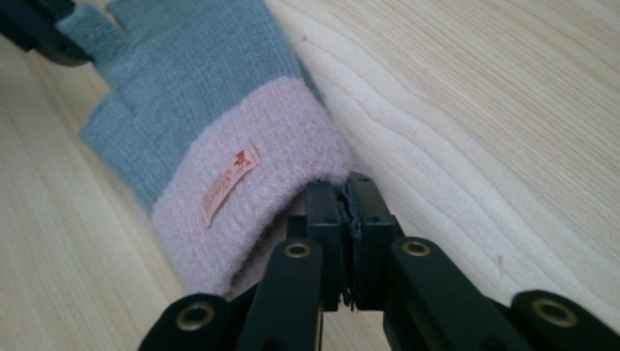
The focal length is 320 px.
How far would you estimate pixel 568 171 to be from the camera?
0.161m

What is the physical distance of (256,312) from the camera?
5.3cm

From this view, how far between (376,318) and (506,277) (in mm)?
65

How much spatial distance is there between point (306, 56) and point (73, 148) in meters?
0.152

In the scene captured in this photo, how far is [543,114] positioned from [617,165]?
4.2 centimetres

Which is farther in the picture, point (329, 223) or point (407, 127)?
point (407, 127)

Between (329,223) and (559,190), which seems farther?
(559,190)

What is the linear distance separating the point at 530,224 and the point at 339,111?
11.3 cm

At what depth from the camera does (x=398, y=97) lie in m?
0.182

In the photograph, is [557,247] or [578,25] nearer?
[557,247]

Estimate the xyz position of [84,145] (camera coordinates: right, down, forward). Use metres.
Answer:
(-0.136, -0.019, 0.190)

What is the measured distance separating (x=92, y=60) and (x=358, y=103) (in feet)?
0.447

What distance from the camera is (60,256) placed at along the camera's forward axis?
0.170m

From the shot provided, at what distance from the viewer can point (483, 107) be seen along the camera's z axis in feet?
0.575

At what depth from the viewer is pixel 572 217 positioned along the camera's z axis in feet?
0.506

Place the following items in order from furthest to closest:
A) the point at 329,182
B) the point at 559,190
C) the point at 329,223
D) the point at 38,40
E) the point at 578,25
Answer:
the point at 578,25
the point at 559,190
the point at 38,40
the point at 329,182
the point at 329,223

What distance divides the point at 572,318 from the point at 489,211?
11.5 centimetres

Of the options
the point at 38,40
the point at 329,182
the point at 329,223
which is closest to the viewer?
the point at 329,223

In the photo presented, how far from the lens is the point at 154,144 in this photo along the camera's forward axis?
16.4 centimetres

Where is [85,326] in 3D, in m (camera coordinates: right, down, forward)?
(-0.112, 0.076, 0.158)

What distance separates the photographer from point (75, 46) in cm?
14.2

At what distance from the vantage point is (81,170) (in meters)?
0.185

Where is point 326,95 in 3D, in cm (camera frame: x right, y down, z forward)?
(1.1, -4.7, 18.6)
